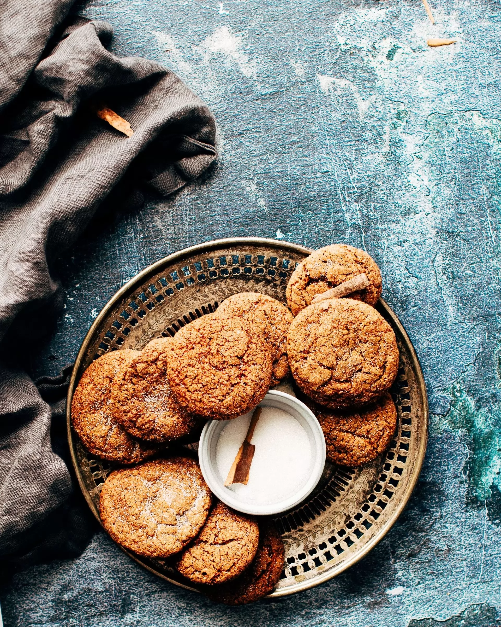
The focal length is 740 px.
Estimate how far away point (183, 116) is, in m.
0.56
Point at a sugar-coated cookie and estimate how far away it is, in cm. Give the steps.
Pixel: (101, 412)
Edges: (95, 360), (114, 460)
Apparent size = sqrt((114 - 95)^2 + (460 - 360)^2) = 102 px
Actual size ≈ 7.1 cm
Depth = focal length * actual size / apparent size = 740 * 7.1 / 102 = 51.5 cm
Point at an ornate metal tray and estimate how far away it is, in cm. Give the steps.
Pixel: (340, 488)
Edges: (144, 270), (382, 536)
Apparent size = sqrt((382 - 144)^2 + (536 - 270)^2) = 357 px
Actual size ≈ 25.6 cm
Depth = focal length * actual size / apparent size = 740 * 25.6 / 357 = 53.1 cm
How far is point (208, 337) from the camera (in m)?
0.48
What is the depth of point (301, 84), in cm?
58.8
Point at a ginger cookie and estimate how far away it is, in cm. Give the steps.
Pixel: (343, 352)
Edges: (295, 318), (389, 387)
Apparent size = sqrt((389 - 295)^2 + (387 - 318)^2) = 117 px
Actual size ≈ 7.7 cm
Depth = focal length * actual size / apparent size = 740 * 7.7 / 117 = 48.7 cm
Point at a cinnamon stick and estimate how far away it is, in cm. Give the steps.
Pixel: (244, 455)
Edges: (235, 483), (259, 407)
Apparent size = sqrt((259 - 235)^2 + (483 - 407)^2) = 80 px
Actual size ≈ 5.5 cm
Depth = focal length * actual size / apparent size = 740 * 5.5 / 80 = 50.9 cm
